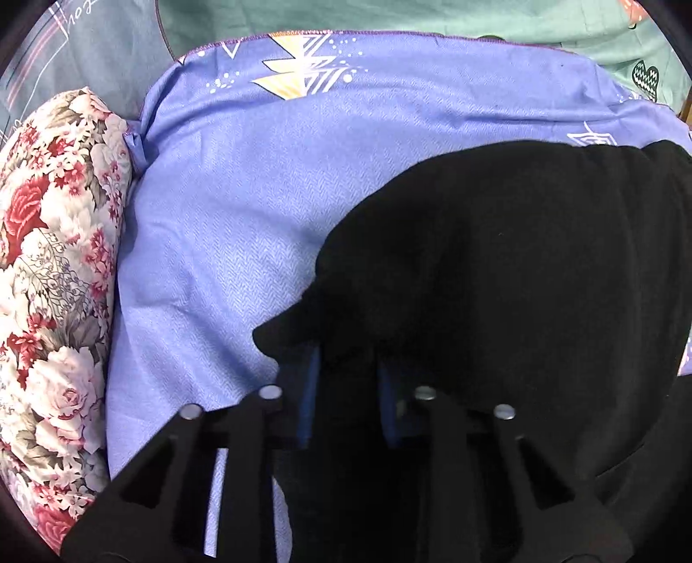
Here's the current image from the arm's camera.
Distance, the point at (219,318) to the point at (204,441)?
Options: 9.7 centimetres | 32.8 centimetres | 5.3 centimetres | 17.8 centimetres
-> 9.7 centimetres
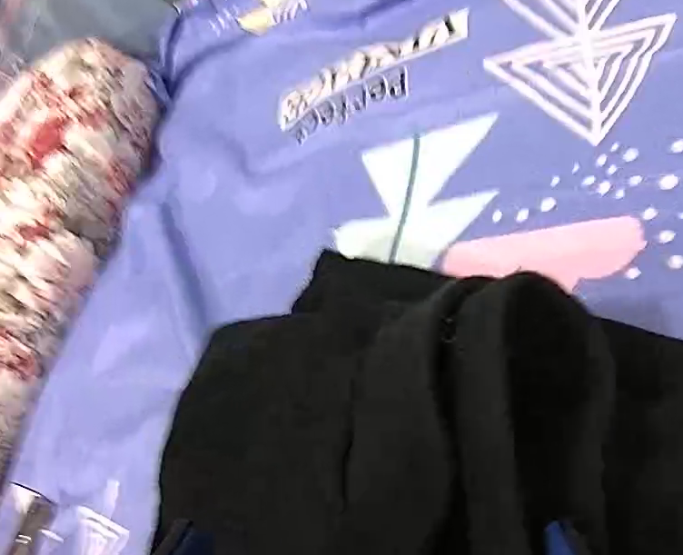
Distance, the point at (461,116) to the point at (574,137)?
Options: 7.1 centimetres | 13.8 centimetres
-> 7.1 centimetres
